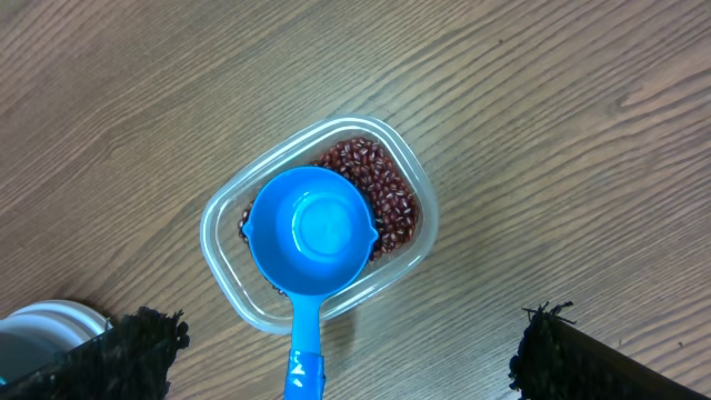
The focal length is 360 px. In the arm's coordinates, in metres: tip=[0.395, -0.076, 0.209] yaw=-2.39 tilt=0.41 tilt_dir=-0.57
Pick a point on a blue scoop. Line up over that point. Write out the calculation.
Blue scoop: at (309, 231)
Where the gripper would land: (377, 240)
Error right in the image ~ -0.052 m
Error up in the image ~ 0.004 m
Image right, in the arm's axes = (cos(yaw), sin(yaw)) = (cos(-2.39), sin(-2.39)) = (-0.731, -0.683)
Image up, in the arm's axes = (-sin(yaw), cos(yaw)) = (0.683, -0.731)
Move = error right * image right + error up * image up = -0.052 * (-0.731, -0.683) + 0.004 * (0.683, -0.731) = (0.041, 0.033) m
New position = tip + move = (0.395, -0.076) + (0.041, 0.033) = (0.436, -0.043) m
Distance to move = sqrt(0.041**2 + 0.033**2) = 0.053 m
Lined up before moving (within 0.02 m)? 0.053 >= 0.02, so no
